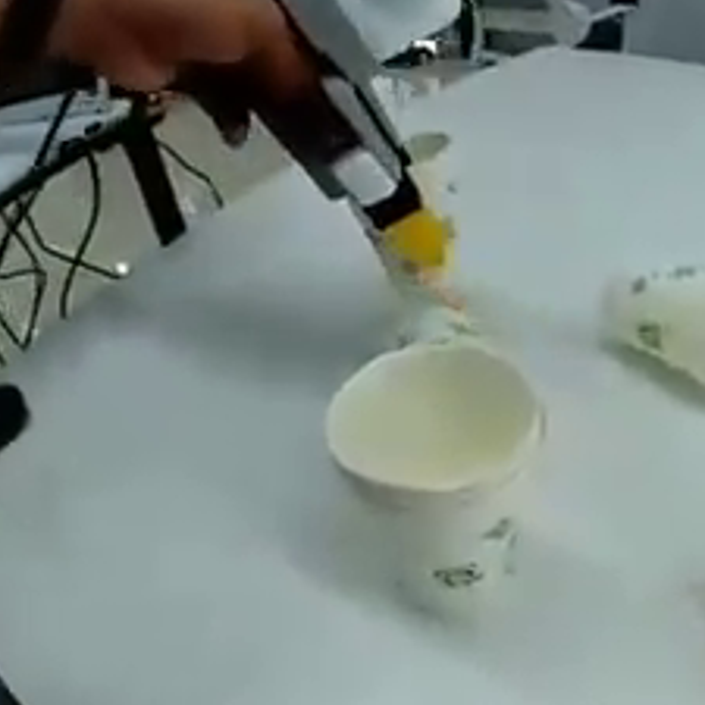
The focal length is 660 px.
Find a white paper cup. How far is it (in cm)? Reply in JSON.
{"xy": [433, 430], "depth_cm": 23.0}
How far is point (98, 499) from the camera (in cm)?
35.1
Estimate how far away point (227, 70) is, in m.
0.262
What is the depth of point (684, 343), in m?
0.326
